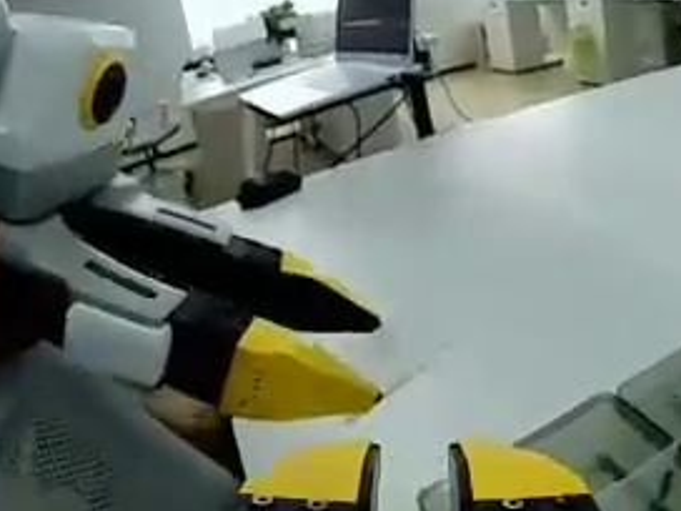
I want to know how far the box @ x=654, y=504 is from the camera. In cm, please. 21.7cm
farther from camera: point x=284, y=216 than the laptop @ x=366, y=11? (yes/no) No
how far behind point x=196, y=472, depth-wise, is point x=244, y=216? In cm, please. 45.0cm
